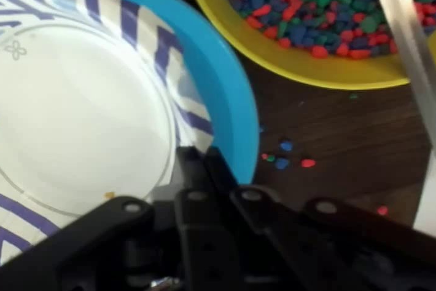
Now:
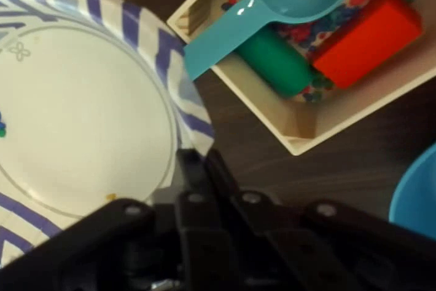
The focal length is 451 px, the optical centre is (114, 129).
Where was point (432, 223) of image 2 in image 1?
hidden
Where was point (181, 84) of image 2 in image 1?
moved
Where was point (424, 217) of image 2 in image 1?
hidden
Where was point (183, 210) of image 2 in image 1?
on the gripper
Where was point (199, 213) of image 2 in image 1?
on the gripper
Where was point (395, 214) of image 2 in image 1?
out of view
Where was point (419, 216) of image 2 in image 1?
hidden
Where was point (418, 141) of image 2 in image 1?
hidden
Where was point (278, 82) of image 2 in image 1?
out of view
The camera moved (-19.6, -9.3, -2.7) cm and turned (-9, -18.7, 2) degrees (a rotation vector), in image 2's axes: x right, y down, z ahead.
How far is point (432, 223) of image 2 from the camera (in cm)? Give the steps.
Same point in image 1: hidden, so can't triangulate
Depth by eye ≈ 34.0 cm
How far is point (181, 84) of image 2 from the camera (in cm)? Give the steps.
Same point in image 1: it moved, so can't triangulate
Depth by eye ≈ 16.3 cm
